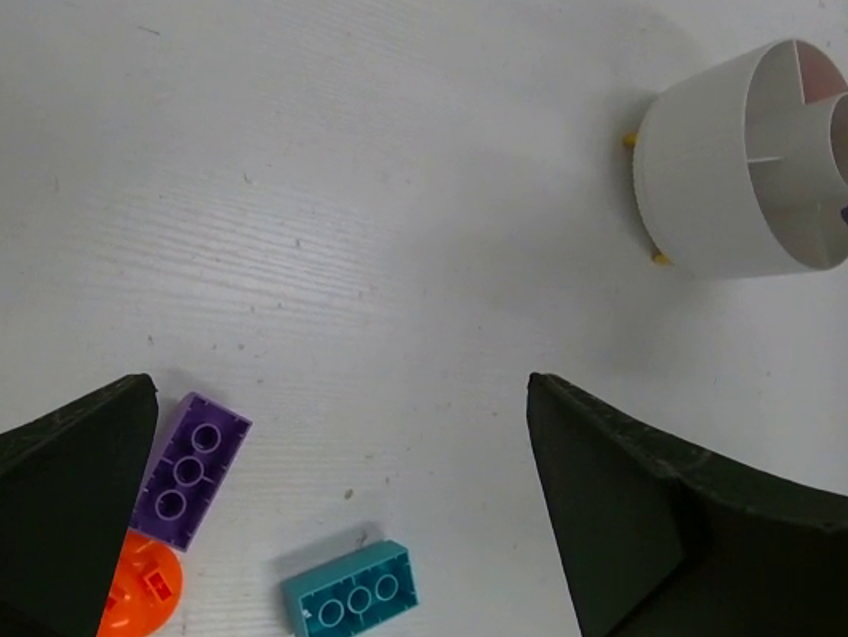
Drawing a vertical divider line midway between the purple brick at (205, 437) and the small teal brick at (362, 589), which side of it is the purple brick at (205, 437) on, right or left?
Answer: Left
If a line-scan sensor read this frame column by column starting from the left edge, which would it capture first, the small teal brick at (362, 589) or the purple brick at (205, 437)?
Answer: The purple brick
After applying np.flipud to the image, which would appear higher, the small teal brick at (362, 589) or the purple brick at (205, 437)?
Answer: The small teal brick
